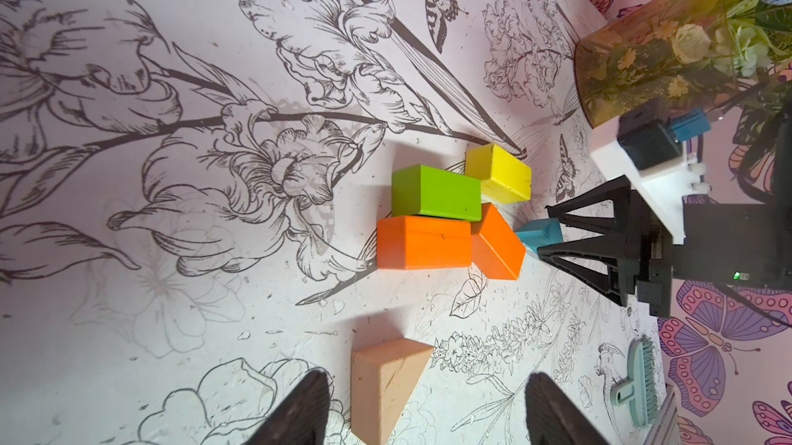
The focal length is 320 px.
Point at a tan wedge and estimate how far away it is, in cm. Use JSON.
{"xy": [385, 388], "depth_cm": 16.5}
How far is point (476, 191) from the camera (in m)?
0.233
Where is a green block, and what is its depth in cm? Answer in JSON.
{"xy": [437, 191], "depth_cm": 20.5}
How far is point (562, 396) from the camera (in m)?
0.081
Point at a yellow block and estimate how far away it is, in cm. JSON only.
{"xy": [500, 172], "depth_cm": 25.8}
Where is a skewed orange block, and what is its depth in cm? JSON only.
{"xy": [498, 243], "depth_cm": 24.5}
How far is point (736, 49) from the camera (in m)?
0.374
